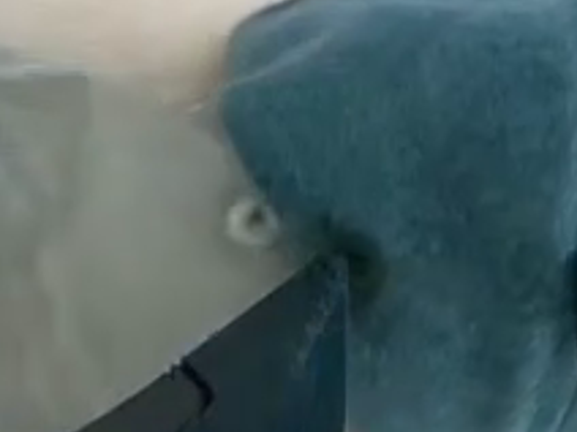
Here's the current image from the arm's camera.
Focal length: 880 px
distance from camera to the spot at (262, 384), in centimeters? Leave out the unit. 7.4
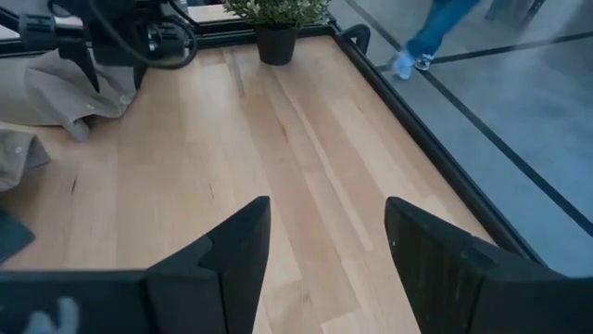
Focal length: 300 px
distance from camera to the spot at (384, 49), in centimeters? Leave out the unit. 241.4
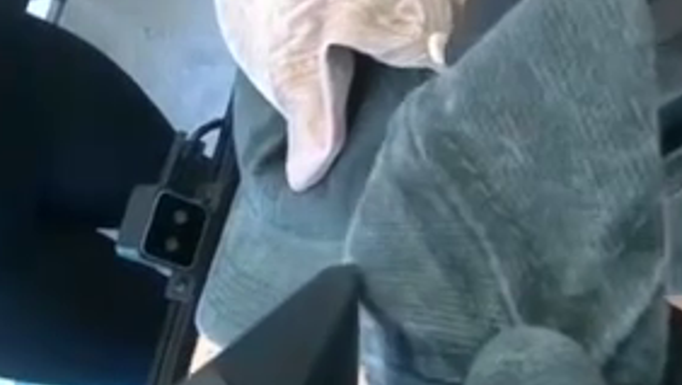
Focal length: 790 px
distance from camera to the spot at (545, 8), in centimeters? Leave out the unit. 7.9
